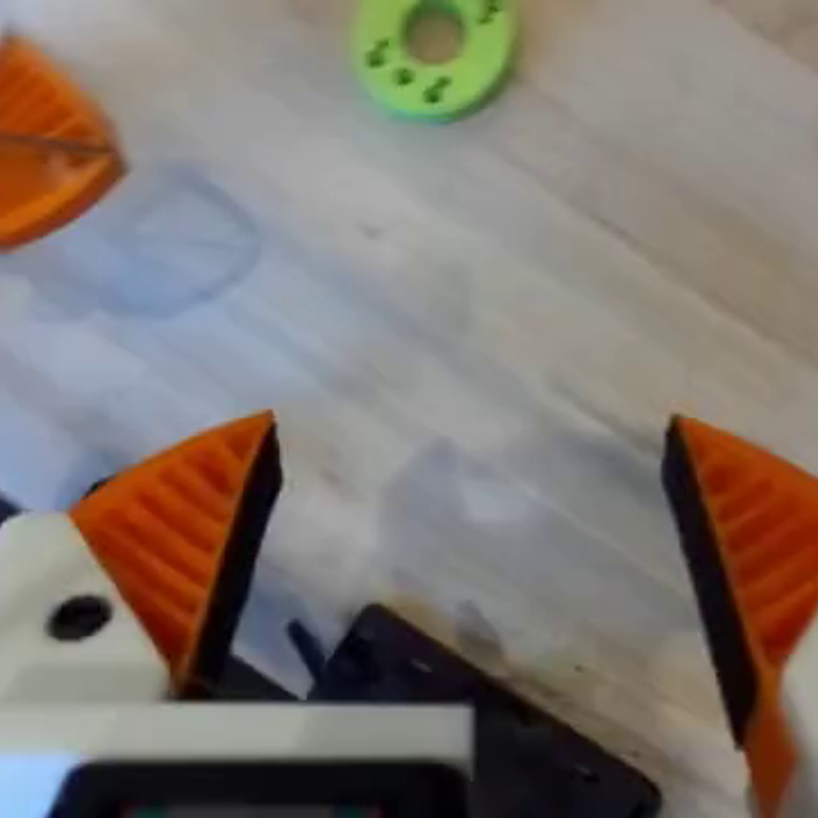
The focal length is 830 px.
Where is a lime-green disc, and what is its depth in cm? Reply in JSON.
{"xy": [421, 89], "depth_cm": 45.6}
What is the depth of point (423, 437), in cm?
47.7
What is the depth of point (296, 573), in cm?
48.0
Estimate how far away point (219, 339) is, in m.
0.481
